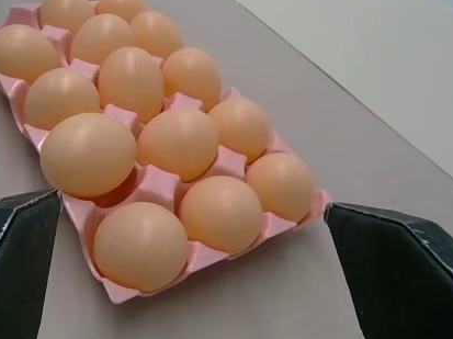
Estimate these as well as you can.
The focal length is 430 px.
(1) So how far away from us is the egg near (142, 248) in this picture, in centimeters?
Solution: 17.7 centimeters
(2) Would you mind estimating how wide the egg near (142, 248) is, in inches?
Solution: 1.6 inches
